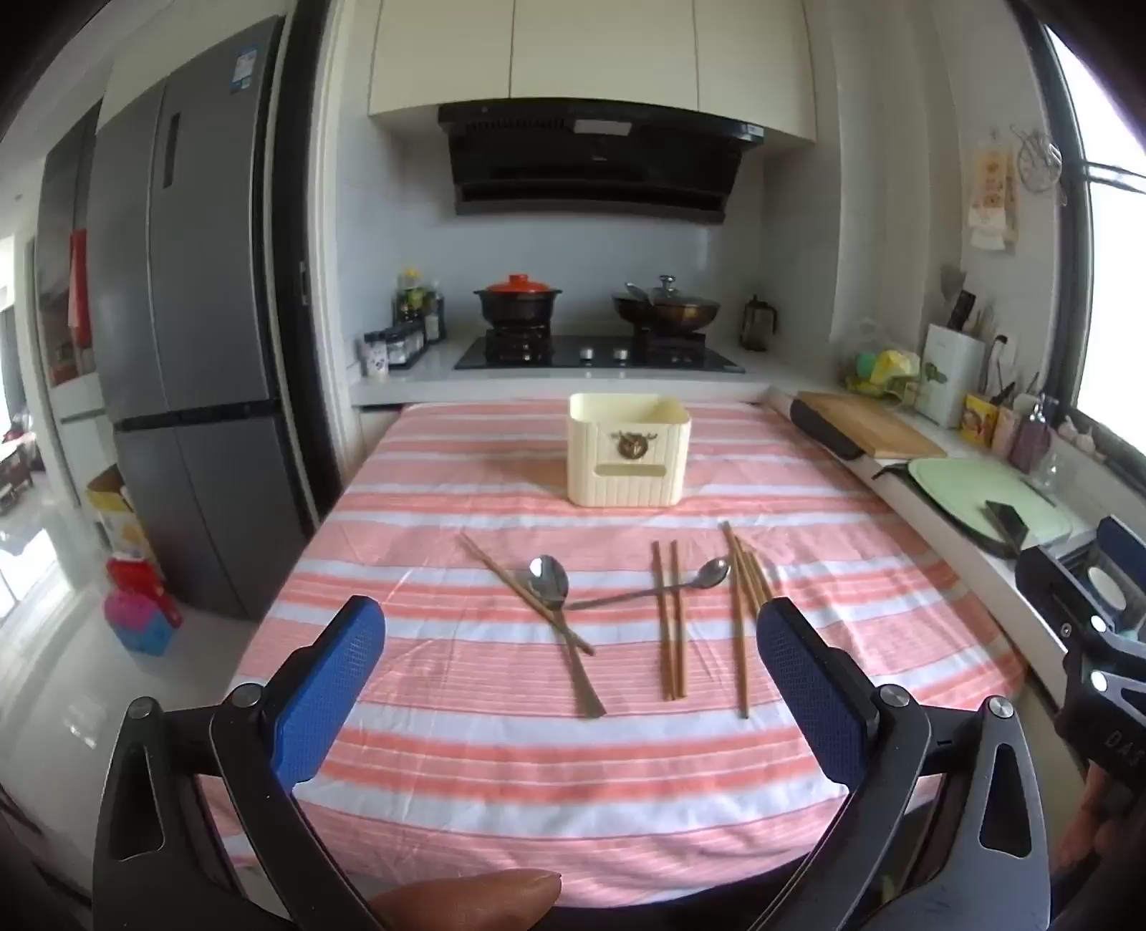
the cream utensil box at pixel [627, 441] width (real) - 15.9 centimeters
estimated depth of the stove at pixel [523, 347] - 117.9 centimeters
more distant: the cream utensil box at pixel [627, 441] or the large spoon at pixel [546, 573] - The cream utensil box
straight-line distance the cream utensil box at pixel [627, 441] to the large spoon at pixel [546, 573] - 20.6 centimeters
